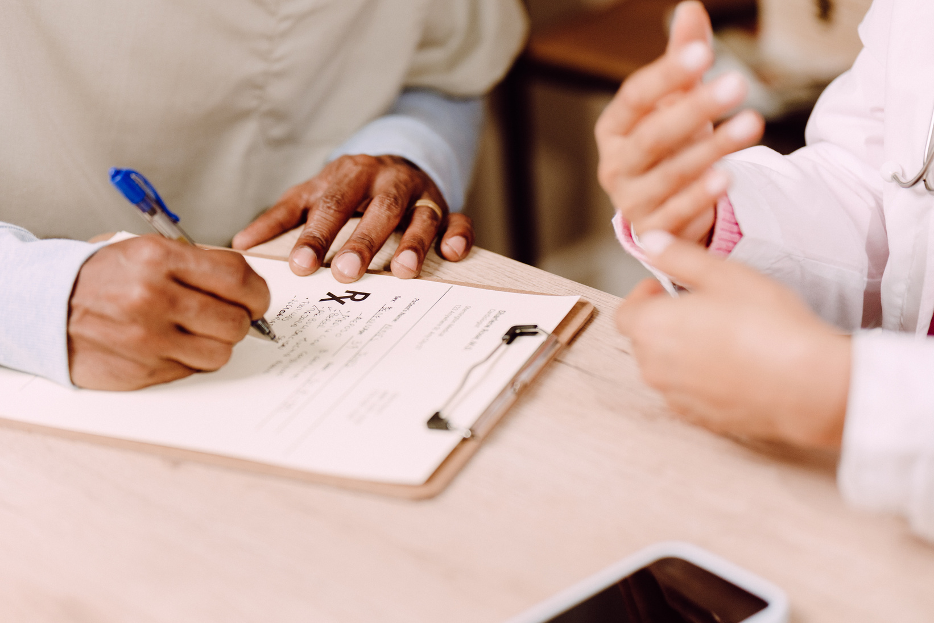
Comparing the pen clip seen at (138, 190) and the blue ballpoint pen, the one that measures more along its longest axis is the blue ballpoint pen.
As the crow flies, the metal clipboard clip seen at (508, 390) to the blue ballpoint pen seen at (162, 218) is 23.6 cm.
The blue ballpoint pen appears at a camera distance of 61.3 cm.
